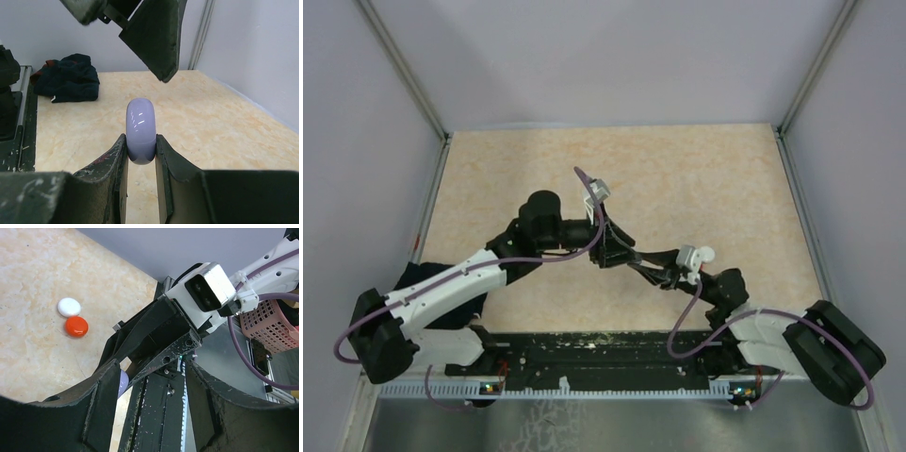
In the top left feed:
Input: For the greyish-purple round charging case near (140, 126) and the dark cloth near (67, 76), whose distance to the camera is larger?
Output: the dark cloth
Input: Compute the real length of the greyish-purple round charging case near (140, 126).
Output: about 4.8 cm
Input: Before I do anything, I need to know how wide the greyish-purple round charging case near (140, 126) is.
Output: about 2.0 cm
